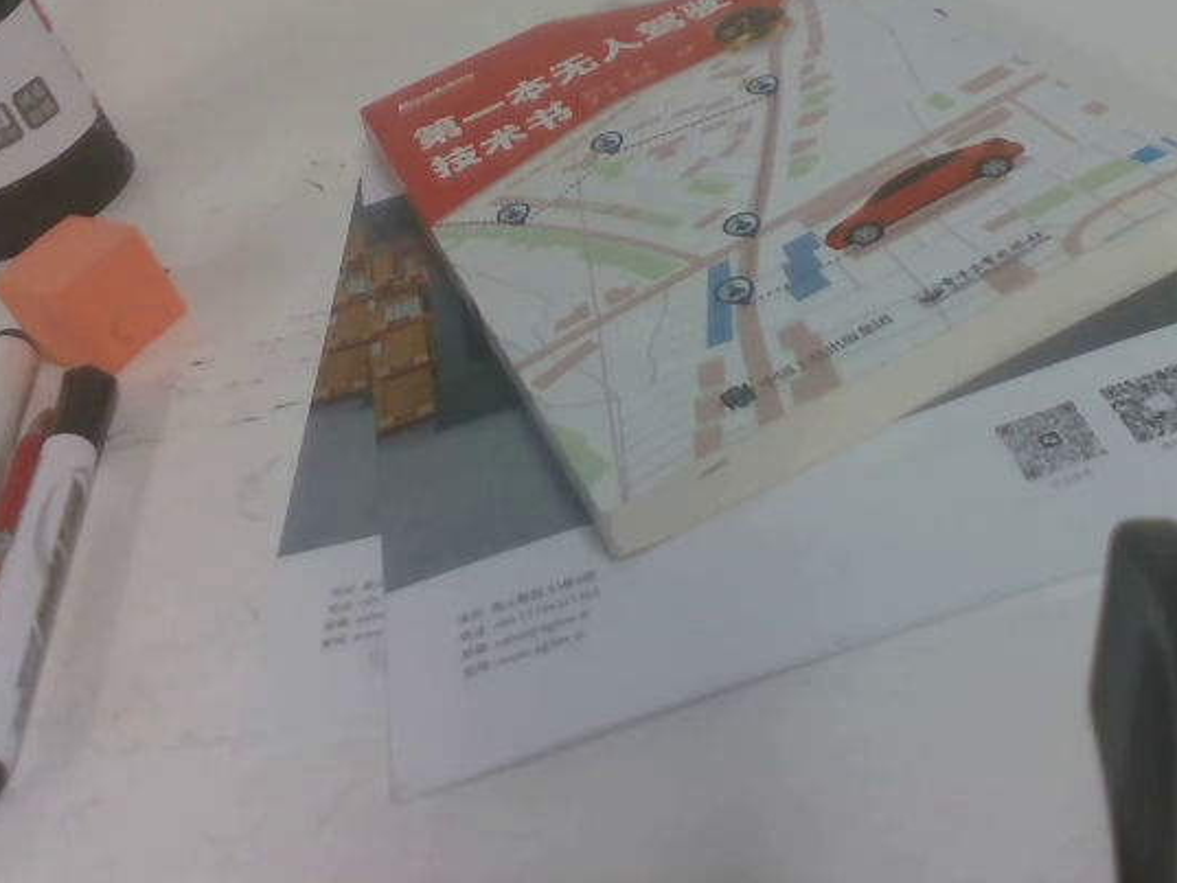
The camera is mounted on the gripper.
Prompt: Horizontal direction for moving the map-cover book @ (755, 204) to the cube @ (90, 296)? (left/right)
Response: Left

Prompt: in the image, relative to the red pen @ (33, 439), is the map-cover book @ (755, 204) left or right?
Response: Right

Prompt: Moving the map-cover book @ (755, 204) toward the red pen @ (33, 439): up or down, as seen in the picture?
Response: Down

